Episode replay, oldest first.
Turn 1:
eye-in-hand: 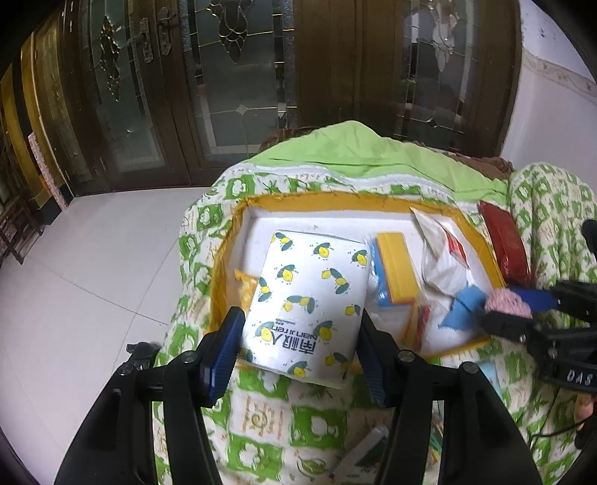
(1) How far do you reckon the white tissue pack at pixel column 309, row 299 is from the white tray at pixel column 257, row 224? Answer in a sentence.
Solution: The distance is about 8 inches.
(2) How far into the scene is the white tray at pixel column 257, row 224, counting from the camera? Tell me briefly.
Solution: 11 inches from the camera.
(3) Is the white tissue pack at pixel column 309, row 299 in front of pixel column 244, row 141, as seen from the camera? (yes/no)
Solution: Yes
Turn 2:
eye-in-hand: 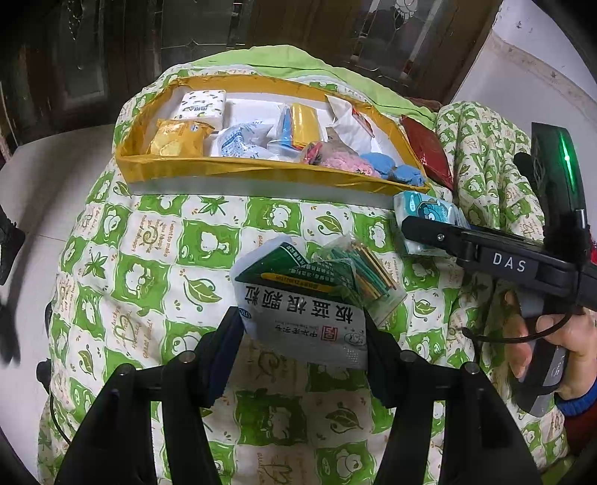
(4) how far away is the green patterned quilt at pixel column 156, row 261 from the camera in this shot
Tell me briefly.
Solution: Around 6 inches.
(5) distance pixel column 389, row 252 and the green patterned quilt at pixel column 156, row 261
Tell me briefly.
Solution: Looks like 8 inches.
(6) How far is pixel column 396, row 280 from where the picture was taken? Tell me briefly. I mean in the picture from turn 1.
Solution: 8 inches.
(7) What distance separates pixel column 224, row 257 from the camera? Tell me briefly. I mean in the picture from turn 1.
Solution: Somewhere near 8 inches.
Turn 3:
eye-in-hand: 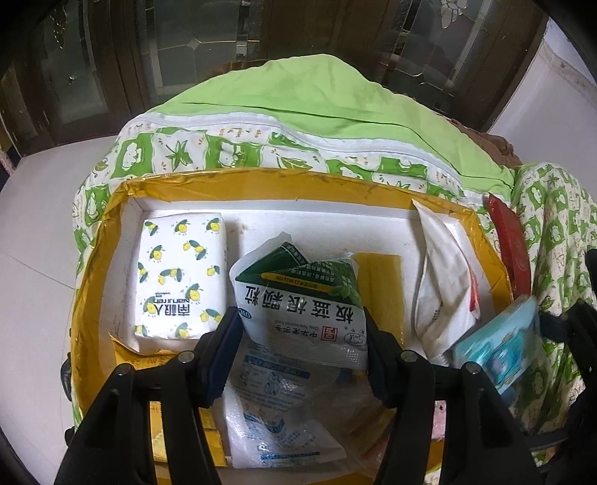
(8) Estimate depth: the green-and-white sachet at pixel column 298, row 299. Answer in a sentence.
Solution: The camera is 4 inches from the green-and-white sachet at pixel column 298, row 299.
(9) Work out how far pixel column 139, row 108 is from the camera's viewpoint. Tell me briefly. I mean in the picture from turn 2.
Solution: Maybe 9 inches.
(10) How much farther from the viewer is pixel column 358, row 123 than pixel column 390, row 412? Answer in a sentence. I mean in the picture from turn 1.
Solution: That's about 10 inches.
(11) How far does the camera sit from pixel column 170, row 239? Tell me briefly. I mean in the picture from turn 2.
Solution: Close to 6 inches.
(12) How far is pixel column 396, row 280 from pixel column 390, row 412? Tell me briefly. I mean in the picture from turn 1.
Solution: About 5 inches, straight-line.
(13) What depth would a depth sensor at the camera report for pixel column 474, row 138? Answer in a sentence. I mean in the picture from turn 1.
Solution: It's roughly 29 inches from the lens.
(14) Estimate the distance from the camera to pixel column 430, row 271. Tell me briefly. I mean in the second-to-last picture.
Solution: 8 inches.
